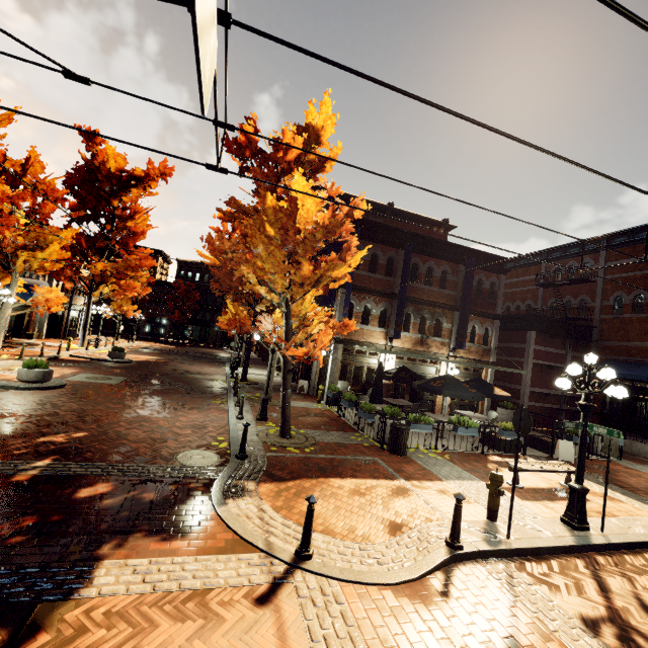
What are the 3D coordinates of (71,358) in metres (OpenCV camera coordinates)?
(-15.76, 2.18, 20.22)

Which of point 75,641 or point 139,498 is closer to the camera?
point 75,641

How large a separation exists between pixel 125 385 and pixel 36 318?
64.4 ft

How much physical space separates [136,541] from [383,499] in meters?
4.57

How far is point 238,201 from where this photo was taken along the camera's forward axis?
11438 millimetres

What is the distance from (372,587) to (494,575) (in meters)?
2.14

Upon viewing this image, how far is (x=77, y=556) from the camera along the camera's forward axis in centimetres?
422

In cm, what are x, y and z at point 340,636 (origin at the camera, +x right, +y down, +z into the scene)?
(19, 349, 362)

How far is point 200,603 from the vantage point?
3.79 metres

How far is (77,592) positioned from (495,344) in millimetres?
20603

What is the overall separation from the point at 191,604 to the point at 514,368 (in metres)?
20.9

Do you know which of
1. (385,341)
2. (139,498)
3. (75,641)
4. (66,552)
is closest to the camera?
(75,641)

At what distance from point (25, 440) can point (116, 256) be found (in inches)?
2216

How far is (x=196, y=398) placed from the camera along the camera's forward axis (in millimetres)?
14383

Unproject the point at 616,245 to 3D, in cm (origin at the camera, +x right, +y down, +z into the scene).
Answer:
(1810, -486, 2008)

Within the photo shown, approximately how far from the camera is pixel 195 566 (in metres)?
4.35

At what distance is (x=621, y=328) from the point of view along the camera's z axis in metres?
19.2

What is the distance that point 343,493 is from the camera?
22.6ft

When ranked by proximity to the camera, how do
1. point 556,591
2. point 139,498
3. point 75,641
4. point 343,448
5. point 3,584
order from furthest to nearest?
point 343,448 → point 139,498 → point 556,591 → point 3,584 → point 75,641

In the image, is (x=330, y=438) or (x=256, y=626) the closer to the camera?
(x=256, y=626)

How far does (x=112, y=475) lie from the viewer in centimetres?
646

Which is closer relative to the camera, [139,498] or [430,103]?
[430,103]

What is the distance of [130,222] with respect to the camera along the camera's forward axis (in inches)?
1086
